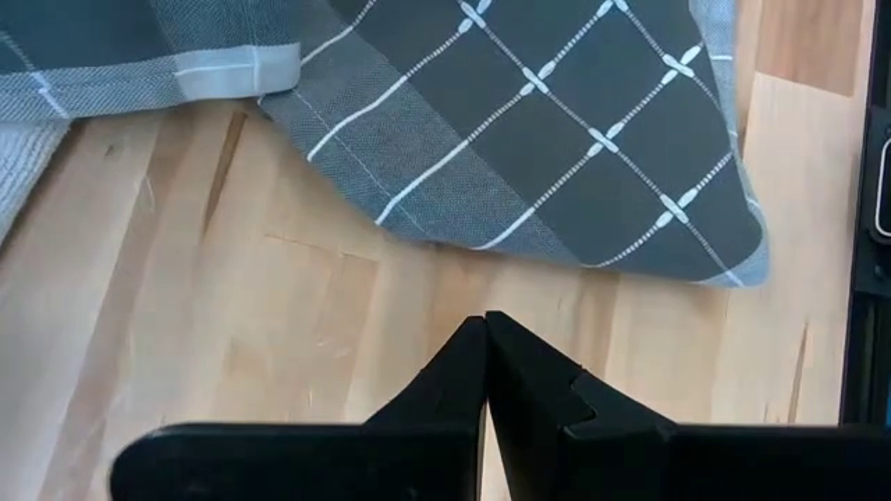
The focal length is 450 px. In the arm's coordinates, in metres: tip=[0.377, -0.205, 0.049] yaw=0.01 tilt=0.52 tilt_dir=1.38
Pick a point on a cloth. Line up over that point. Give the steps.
Cloth: at (515, 124)
Where the gripper would land: (461, 332)
Error right in the image ≈ 0.016 m
Error up in the image ≈ 0.068 m
Image right, in the arm's axes = (cos(yaw), sin(yaw)) = (cos(0.01), sin(0.01)) = (1.000, 0.010)
Image up, in the arm's axes = (-sin(yaw), cos(yaw)) = (-0.010, 1.000)
Move = error right · image right + error up · image up = 0.016 · (1.000, 0.010) + 0.068 · (-0.010, 1.000) = (0.015, 0.068) m
Goal = tip + move = (0.377, -0.205) + (0.015, 0.068) = (0.392, -0.137) m
Length of the move = √(0.015² + 0.068²) = 0.070 m
Already lined up (within 0.02 m)? 0.070 ≥ 0.02, so no
